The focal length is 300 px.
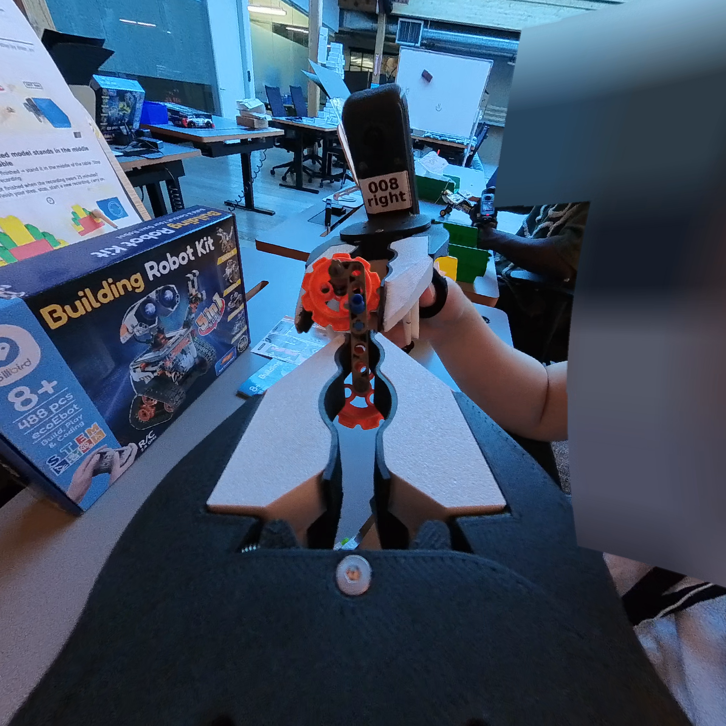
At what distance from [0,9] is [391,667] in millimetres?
577

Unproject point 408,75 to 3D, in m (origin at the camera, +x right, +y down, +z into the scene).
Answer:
(0.461, -2.913, 3.082)

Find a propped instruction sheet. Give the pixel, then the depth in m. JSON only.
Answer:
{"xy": [47, 137], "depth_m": 0.322}

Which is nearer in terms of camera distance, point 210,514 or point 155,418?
point 210,514

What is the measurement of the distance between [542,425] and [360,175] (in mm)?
358

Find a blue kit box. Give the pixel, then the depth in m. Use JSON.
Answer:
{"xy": [129, 334], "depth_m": 0.306}

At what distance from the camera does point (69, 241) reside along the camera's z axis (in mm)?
341

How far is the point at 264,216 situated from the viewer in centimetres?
324.5

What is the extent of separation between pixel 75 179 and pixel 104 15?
5.297 meters

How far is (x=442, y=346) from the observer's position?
335 millimetres

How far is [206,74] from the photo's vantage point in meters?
4.777

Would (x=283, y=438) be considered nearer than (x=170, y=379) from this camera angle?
Yes

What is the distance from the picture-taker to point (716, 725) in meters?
0.214

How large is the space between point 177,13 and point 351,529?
6.639 metres

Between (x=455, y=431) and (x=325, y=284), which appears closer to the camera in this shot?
(x=455, y=431)

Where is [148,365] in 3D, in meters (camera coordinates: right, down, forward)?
(-0.239, 0.003, 0.339)

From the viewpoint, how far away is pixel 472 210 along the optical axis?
1.249 meters

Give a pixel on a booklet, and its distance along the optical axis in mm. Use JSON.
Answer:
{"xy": [286, 345], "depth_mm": 563}

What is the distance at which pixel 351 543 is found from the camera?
0.323 m

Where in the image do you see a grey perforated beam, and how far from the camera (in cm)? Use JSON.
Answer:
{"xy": [359, 345], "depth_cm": 12.7}

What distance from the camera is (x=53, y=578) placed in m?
0.275
